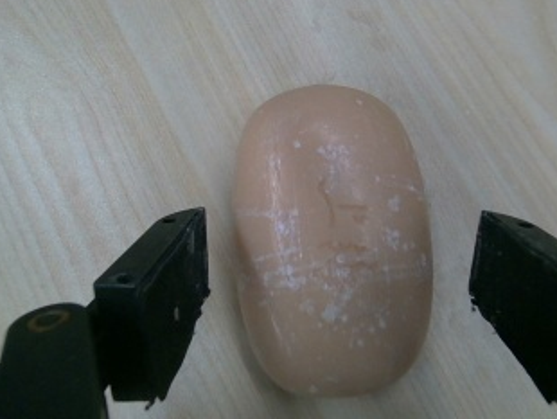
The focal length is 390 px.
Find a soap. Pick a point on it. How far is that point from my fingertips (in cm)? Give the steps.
Where the fingertips would meet: pixel (332, 225), depth ≈ 11.2 cm
Soap: pixel (331, 209), depth ≈ 10.7 cm
Forward = object depth - fingertip depth = 10.7 - 11.2 = -0.5 cm
Right of the fingertips ≈ -0.1 cm
Down from the fingertips ≈ -0.5 cm
Total distance = sqrt(forward^2 + right^2 + down^2) = sqrt((-0.5)^2 + (-0.1)^2 + (-0.5)^2) = 0.7 cm
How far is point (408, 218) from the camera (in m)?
0.111
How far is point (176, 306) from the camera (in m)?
0.077
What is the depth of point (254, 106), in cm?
13.6
